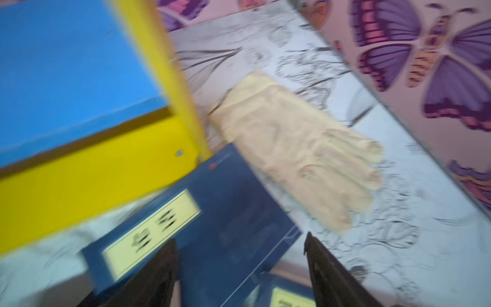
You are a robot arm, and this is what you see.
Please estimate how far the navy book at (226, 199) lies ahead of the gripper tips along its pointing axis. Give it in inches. 3.7
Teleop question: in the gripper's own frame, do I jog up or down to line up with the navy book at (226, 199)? down
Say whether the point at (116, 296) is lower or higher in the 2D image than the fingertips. lower
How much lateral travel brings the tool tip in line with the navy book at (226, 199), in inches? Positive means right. -0.6
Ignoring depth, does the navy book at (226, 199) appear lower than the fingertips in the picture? no
